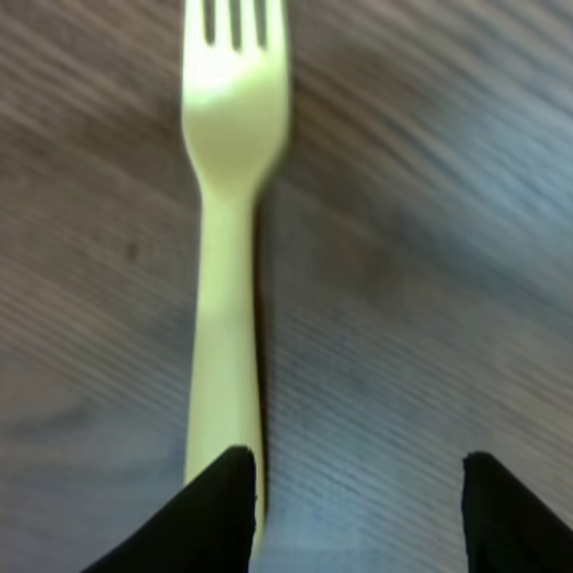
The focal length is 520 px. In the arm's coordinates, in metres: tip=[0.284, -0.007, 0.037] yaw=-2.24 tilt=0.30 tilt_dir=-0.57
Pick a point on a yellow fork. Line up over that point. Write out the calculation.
Yellow fork: at (236, 105)
Where the gripper would land: (364, 387)
Error right in the picture ≈ -0.031 m
Error up in the picture ≈ 0.072 m
Picture right, in the arm's axes = (cos(yaw), sin(yaw)) = (cos(-2.24), sin(-2.24)) = (-0.620, -0.784)
Picture up, in the arm's axes = (-sin(yaw), cos(yaw)) = (0.784, -0.620)
Move = error right × picture right + error up × picture up = -0.031 × (-0.620, -0.784) + 0.072 × (0.784, -0.620) = (0.076, -0.020) m
New position = tip + move = (0.284, -0.007) + (0.076, -0.020) = (0.360, -0.027) m
Distance to move = √(0.076² + (-0.020)²) = 0.079 m
Already lined up (within 0.02 m)? 0.079 ≥ 0.02, so no
